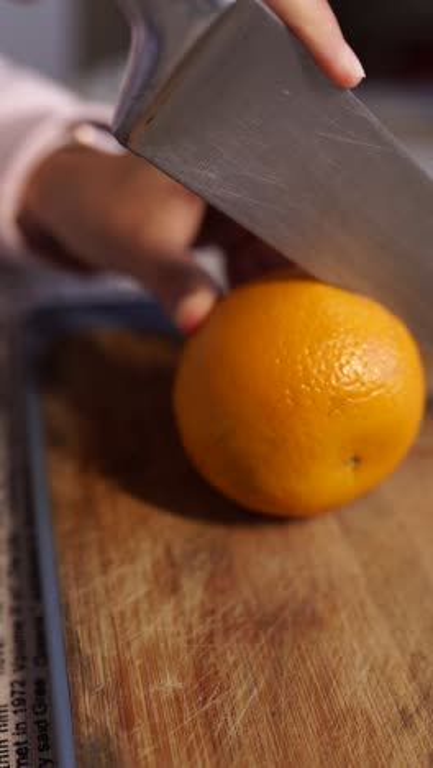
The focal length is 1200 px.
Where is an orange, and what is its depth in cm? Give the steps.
Pixel: (299, 396)
Endpoints: (177, 422), (420, 370)
Size in pixels = √((420 − 177)² + (422 − 370)²) = 249 px
Physical size ≈ 7.6 cm
Depth = focal length × physical size / size in pixels = 1200 × 7.6 / 249 = 36.6 cm
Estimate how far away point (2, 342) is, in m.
0.482
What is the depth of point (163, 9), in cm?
33.0
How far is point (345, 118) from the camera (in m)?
0.347
